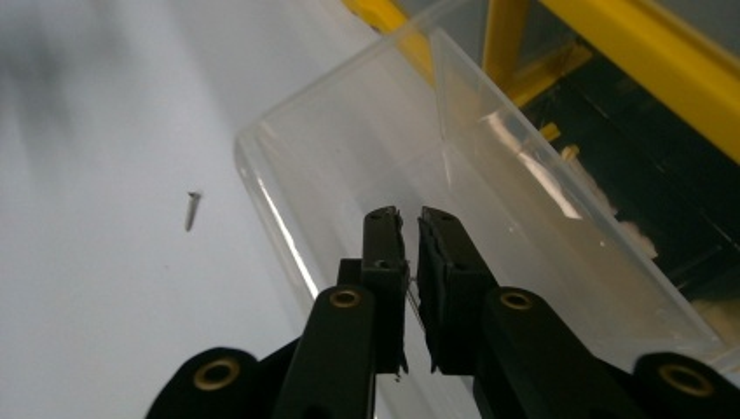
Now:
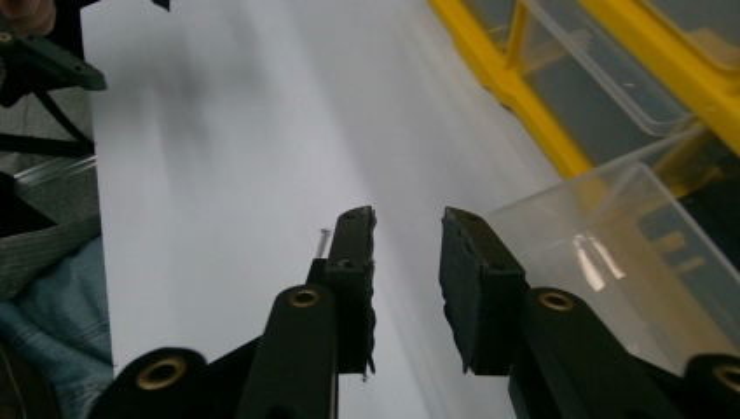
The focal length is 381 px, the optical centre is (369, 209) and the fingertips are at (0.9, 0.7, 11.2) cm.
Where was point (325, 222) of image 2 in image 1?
[195, 183]
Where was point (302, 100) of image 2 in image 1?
[166, 60]
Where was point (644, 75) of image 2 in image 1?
out of view
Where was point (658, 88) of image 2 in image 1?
out of view
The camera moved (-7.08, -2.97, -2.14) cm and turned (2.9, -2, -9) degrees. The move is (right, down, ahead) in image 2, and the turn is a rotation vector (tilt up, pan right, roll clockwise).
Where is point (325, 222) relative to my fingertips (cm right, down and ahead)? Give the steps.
Match in image 1: (195, 183)
Lens distortion: small
Without the rotation = (195, 183) rotated by (-2.9, 2, 9) degrees = (216, 177)
Parallax in x = 216 − 325 = -109 px
Pixels from centre = 216 − 369 = -153 px
Depth = (focal length × move right − pixels from centre × move ahead) ÷ parallax = (381 × (-7.08) − (-153) × (-2.14)) ÷ (-109) = (-2697.48 − 327.42) ÷ (-109) = -3024.9 ÷ (-109) = 27.8 cm
Right of the camera = (x − centre x) × depth ÷ focal length = (325 − 369) × 27.8 ÷ 381 = -3.2 cm
Down from the camera = (y − centre y) × depth ÷ focal length = (222 − 209) × 27.8 ÷ 381 = 0.9 cm
Offset = (right, down, depth) − fingertips = (-3.2, 0.9, 27.8) − (0.9, 0.7, 11.2) = (-4.1, 0.2, 16.6) cm
Between the fingers? no
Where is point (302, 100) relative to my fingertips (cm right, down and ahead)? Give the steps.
Match in image 1: (166, 60)
Lens distortion: small
Without the rotation = (166, 60) rotated by (-2.9, 2, 9) degrees = (210, 56)
Parallax in x = 210 − 302 = -92 px
Pixels from centre = 210 − 369 = -159 px
Depth = (focal length × move right − pixels from centre × move ahead) ÷ parallax = (381 × (-7.08) − (-159) × (-2.14)) ÷ (-92) = (-2697.48 − 340.26) ÷ (-92) = -3037.74 ÷ (-92) = 33.0 cm
Right of the camera = (x − centre x) × depth ÷ focal length = (302 − 369) × 33.0 ÷ 381 = -5.8 cm
Down from the camera = (y − centre y) × depth ÷ focal length = (100 − 209) × 33.0 ÷ 381 = -9.4 cm
Offset = (right, down, depth) − fingertips = (-5.8, -9.4, 33.0) − (0.9, 0.7, 11.2) = (-6.7, -10.1, 21.8) cm
Between the fingers? no
